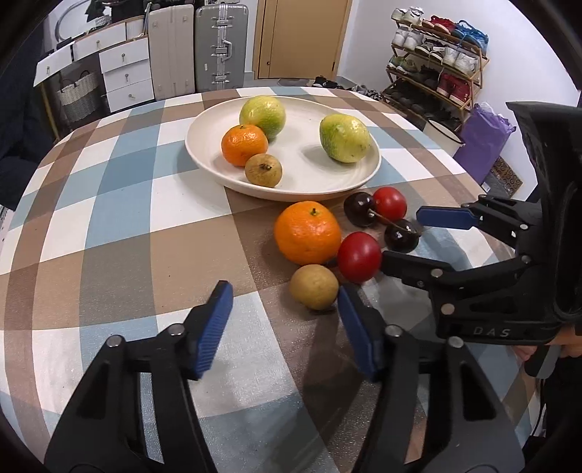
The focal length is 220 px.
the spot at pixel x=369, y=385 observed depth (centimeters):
11.3
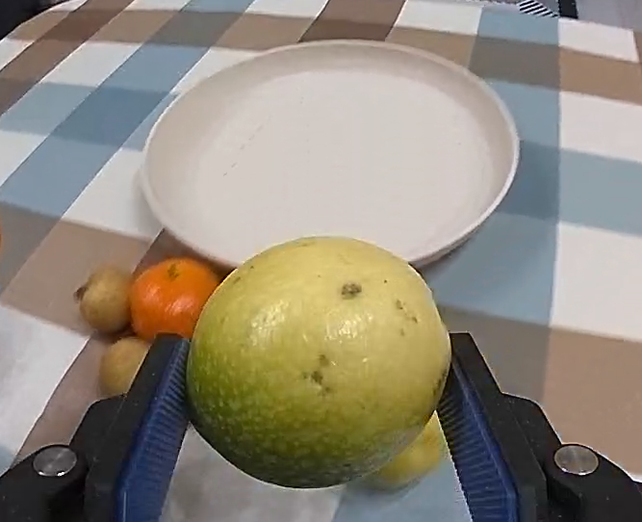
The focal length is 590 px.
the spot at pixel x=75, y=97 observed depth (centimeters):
43.5
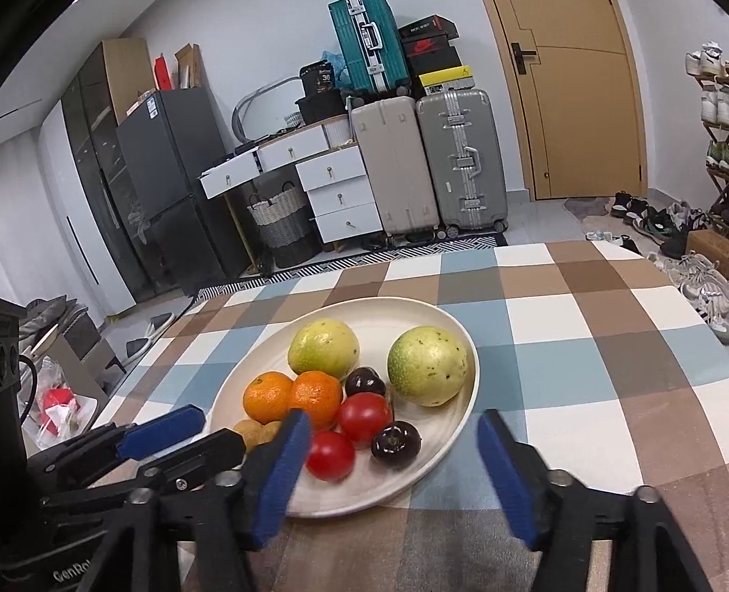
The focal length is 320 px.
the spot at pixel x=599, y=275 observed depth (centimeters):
28.3
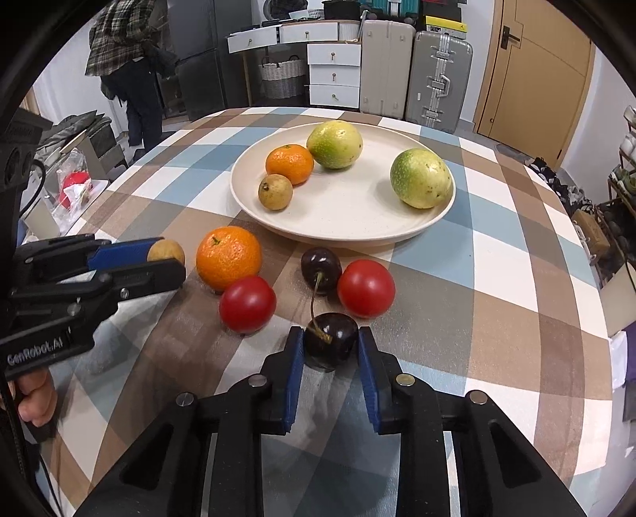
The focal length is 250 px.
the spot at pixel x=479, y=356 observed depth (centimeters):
13.4
